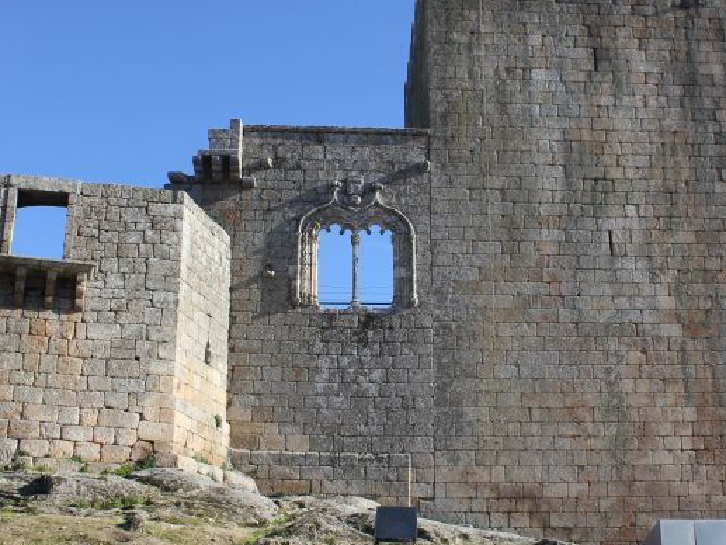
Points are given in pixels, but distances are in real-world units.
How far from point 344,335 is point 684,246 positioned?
537cm

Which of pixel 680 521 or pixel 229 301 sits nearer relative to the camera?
pixel 680 521

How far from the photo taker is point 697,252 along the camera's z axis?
18923 mm

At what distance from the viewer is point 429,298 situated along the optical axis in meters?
18.4

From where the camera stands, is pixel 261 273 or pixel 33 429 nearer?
pixel 33 429

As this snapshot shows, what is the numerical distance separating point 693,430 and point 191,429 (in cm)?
715

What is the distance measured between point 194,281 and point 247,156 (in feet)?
8.76

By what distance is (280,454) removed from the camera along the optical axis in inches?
689

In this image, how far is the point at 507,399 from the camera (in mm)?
17972

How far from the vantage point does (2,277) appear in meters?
16.2

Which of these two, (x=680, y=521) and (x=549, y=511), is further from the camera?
(x=549, y=511)

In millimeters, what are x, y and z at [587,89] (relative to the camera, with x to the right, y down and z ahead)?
(3543, -2890, 19669)

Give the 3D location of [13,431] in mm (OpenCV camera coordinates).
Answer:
(-4265, 1944, 15482)

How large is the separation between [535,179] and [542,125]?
908mm

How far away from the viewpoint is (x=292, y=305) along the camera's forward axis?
18.3 m

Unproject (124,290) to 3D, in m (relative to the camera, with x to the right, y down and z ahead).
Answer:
(-3.12, 0.23, 16.51)

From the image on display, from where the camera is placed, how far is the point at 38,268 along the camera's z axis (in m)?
16.1

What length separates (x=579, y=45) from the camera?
65.3 ft

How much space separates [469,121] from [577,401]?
181 inches

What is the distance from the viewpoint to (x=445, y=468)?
17.6 metres

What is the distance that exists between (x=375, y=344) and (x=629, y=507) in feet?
13.9
